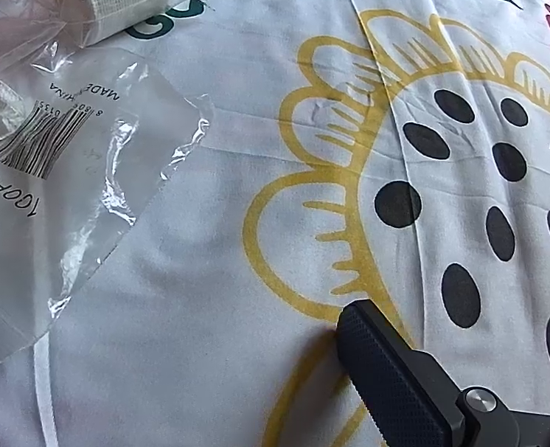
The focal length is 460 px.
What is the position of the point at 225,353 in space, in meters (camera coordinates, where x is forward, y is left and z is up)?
(0.112, 0.011, -0.033)

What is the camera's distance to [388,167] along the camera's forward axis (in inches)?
6.22

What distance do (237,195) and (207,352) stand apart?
0.050 m

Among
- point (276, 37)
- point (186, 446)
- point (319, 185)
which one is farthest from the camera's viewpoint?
point (276, 37)

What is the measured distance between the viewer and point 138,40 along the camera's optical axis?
16.9 cm

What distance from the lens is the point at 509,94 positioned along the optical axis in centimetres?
20.0

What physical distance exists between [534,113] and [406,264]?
0.418ft

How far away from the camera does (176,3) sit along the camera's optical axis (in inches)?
7.39

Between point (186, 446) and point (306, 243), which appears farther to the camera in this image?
point (306, 243)

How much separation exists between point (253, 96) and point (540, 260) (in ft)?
0.413

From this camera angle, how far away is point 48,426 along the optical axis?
91mm

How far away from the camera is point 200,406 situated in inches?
4.07

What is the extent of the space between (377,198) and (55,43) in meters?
0.127

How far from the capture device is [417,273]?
0.450 feet

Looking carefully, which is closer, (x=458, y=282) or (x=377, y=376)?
(x=377, y=376)

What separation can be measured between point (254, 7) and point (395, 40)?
71mm

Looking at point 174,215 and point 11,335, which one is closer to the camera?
point 11,335

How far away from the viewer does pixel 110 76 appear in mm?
141

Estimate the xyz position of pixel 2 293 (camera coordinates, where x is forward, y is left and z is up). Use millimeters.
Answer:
(104, 71, -21)

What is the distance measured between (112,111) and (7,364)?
8.2 centimetres

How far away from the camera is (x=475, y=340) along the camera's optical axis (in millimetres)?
129

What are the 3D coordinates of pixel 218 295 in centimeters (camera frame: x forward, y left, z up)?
(12.0, 1.5, -1.9)

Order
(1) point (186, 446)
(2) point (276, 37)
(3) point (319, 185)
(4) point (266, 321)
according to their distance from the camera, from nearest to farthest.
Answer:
(1) point (186, 446)
(4) point (266, 321)
(3) point (319, 185)
(2) point (276, 37)
